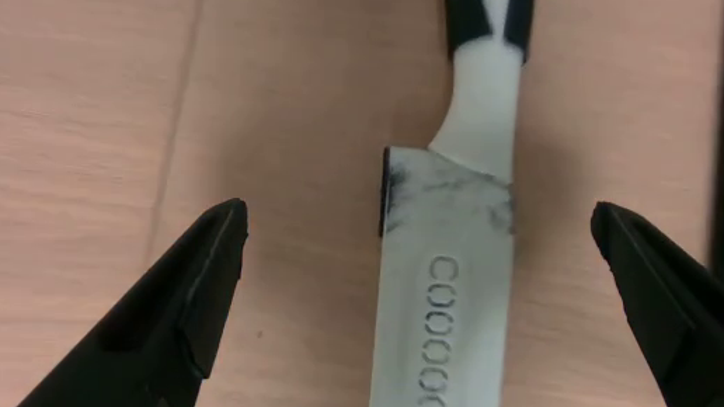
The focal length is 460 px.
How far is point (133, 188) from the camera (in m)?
0.162
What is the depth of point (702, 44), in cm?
18.3
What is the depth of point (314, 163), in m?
0.167
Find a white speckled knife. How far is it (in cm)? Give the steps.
Pixel: (445, 185)
Opposite edges: (381, 214), (511, 225)
Size in pixels = sqrt((511 - 381)^2 + (225 - 214)^2) = 130 px
True size: about 4.3 cm
Distance = focal length * true size / size in pixels = 460 * 4.3 / 130 = 15.2 cm
